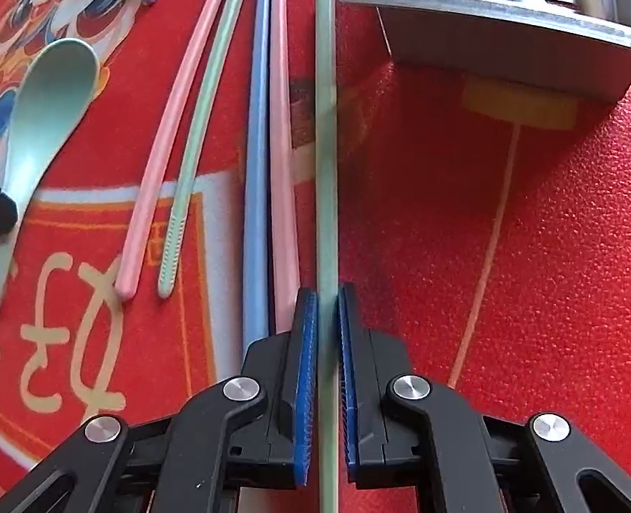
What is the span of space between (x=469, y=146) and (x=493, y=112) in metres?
0.014

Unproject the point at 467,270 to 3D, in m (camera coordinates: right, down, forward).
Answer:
(0.044, 0.005, 0.124)

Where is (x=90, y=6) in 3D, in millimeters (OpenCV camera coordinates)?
(-137, -144, 209)

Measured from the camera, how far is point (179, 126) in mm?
165

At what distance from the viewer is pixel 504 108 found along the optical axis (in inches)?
5.00

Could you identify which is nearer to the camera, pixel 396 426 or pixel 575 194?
pixel 396 426

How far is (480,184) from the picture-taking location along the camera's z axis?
126mm

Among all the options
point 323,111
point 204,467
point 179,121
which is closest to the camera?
point 204,467

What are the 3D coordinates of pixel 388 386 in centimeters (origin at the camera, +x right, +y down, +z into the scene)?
(1.4, 2.5, 8.3)

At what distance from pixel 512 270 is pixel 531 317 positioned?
1.5cm

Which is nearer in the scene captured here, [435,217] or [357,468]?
[357,468]

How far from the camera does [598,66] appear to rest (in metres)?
0.099

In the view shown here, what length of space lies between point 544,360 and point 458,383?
2.6 cm

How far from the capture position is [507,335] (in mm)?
117

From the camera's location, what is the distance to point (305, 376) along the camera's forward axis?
0.091 meters

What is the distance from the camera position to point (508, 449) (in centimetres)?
7.0

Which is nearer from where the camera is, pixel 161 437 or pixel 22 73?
pixel 161 437

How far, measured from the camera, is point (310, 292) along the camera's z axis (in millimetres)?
122

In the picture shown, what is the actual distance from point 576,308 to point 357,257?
0.068m

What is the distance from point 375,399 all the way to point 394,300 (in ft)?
0.163

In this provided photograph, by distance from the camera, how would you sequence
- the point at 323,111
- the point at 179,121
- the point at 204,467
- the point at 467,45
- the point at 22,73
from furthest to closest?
the point at 22,73, the point at 179,121, the point at 323,111, the point at 467,45, the point at 204,467

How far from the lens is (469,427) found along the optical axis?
7.1cm

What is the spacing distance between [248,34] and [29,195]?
0.132m
